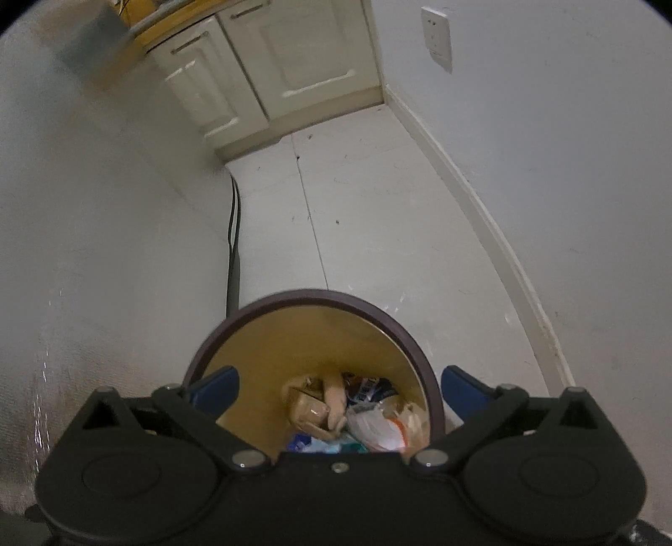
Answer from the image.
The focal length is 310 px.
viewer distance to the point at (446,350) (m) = 0.494
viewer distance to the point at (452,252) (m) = 0.570
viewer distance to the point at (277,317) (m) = 0.316
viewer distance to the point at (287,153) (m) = 0.831
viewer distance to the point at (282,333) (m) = 0.343
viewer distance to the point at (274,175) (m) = 0.799
